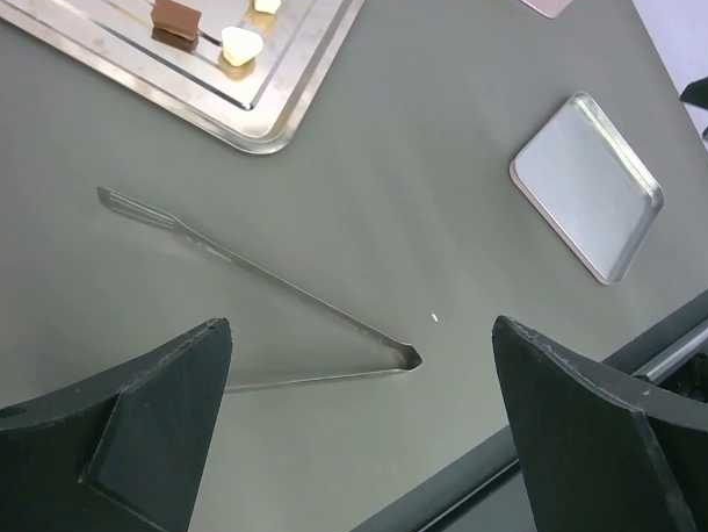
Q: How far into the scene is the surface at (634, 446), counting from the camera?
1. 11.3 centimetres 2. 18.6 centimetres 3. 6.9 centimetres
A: 3.
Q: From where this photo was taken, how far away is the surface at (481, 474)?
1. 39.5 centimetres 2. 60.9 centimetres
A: 1.
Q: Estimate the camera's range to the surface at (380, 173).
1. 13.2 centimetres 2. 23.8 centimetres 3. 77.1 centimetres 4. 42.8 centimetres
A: 4.
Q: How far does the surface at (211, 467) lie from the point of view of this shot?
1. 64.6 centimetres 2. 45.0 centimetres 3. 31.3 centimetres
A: 3.
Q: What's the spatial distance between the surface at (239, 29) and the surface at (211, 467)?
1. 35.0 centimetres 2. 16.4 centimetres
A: 1.
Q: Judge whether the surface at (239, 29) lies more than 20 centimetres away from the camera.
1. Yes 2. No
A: 1.
